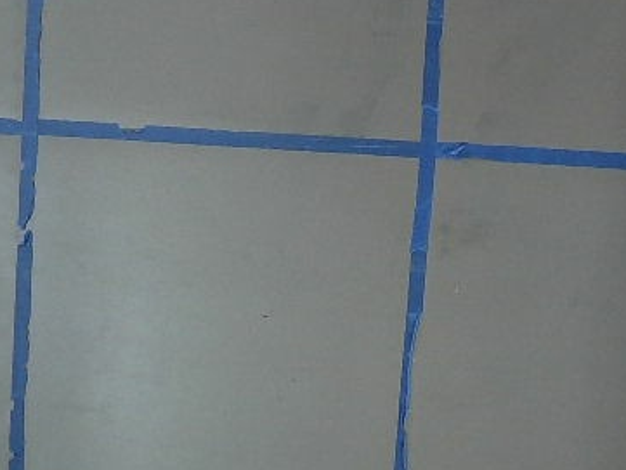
Query: Tell me the distance from the viewpoint to the spot at pixel (x=396, y=91).
Result: 48.6 centimeters.
Query: Report the depth value at the spot at pixel (x=325, y=106).
Result: 48.7 centimeters.
Query: From this vantage point, how far off is the spot at pixel (x=236, y=387)?
Result: 50.1 centimeters.
Query: How far does the spot at pixel (x=552, y=231) sit from the spot at pixel (x=132, y=437)?
Result: 28.9 centimeters.
